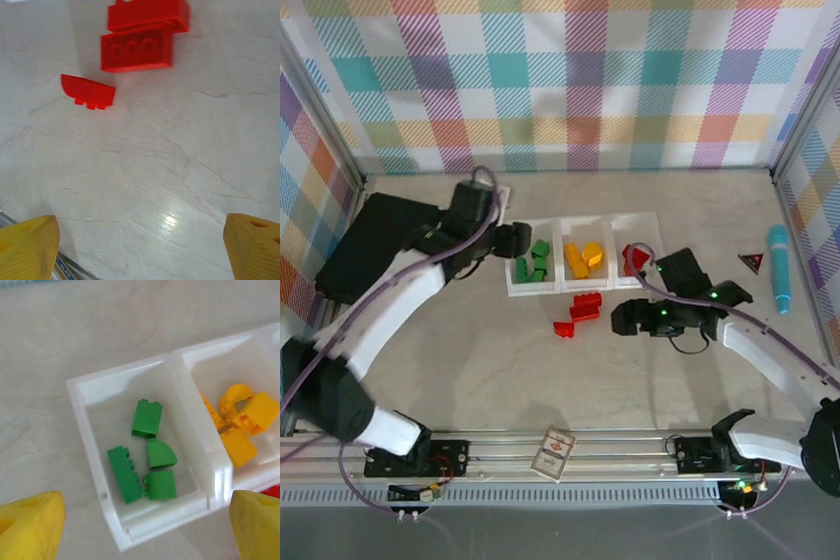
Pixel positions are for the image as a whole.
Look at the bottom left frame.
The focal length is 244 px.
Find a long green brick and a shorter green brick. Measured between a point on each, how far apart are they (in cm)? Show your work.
Long green brick: at (123, 473), depth ≈ 27.2 cm
Shorter green brick: at (147, 418), depth ≈ 29.6 cm
Gap in the image plane ≈ 6.7 cm
Depth gap = 29.6 - 27.2 = 2.4 cm
Distance = √(gap in the image plane² + depth gap²) = √(6.7² + 2.4²) = 7.1 cm
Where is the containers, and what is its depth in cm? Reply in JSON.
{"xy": [130, 369], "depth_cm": 26.7}
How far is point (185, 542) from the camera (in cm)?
28.4
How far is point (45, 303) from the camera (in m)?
0.383
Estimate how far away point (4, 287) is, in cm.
38.8
